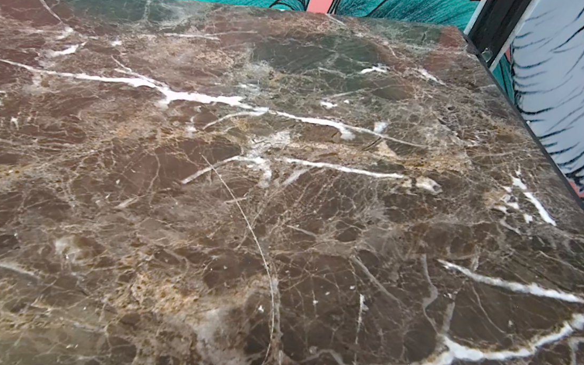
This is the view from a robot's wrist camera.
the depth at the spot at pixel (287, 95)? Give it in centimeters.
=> 28.2 centimeters
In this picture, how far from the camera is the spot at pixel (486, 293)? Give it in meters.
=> 0.199 meters
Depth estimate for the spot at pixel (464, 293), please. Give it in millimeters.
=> 196 millimeters
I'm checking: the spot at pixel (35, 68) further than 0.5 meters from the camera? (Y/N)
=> N
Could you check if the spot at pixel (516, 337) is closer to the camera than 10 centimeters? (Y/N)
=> N
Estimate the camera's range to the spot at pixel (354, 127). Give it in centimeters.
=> 27.2 centimeters
